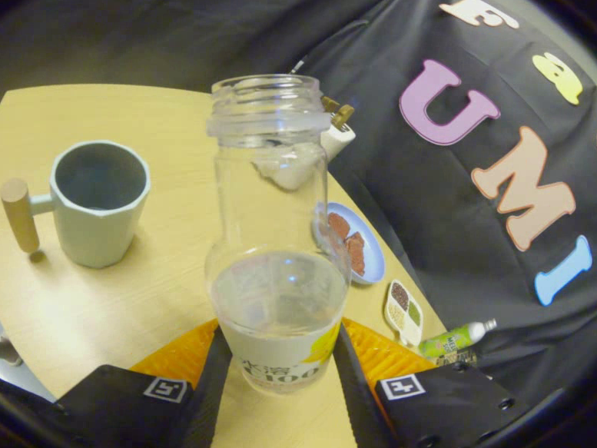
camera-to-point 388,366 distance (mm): 87
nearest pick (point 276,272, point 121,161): point 276,272
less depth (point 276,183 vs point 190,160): point 276,183
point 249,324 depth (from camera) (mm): 91
